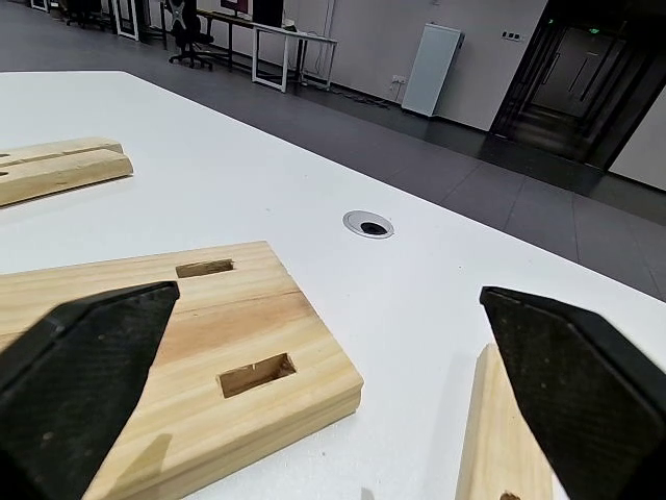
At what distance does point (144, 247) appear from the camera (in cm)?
22.6

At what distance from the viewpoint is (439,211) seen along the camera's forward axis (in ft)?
1.217

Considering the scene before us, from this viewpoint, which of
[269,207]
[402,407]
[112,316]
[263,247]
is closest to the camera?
[112,316]

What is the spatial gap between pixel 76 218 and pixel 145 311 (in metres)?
0.222

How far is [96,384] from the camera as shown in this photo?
0.210 feet

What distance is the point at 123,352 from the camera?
0.073 meters

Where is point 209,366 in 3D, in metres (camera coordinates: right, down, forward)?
(-0.053, 0.042, 0.138)

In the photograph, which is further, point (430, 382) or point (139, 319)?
point (430, 382)

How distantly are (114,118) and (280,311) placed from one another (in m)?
0.412

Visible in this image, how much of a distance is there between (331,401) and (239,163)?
1.037ft

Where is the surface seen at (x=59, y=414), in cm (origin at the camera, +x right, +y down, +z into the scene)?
(-4.7, 2.5, 5.4)

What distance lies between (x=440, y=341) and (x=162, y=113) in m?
0.488

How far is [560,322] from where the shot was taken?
0.067 m

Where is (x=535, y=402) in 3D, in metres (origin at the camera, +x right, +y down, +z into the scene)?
(0.047, 0.030, 0.073)

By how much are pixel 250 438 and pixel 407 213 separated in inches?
11.29

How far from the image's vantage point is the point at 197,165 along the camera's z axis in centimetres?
34.8

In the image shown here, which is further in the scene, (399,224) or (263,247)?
(399,224)

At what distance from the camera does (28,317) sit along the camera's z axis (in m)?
0.142

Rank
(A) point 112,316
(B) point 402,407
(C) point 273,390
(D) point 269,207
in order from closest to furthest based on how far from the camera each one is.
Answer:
(A) point 112,316 → (C) point 273,390 → (B) point 402,407 → (D) point 269,207

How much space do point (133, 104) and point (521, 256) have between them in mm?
554

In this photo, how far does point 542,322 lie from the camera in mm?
72

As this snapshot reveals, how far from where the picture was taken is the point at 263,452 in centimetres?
13.1

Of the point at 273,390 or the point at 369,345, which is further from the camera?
the point at 369,345
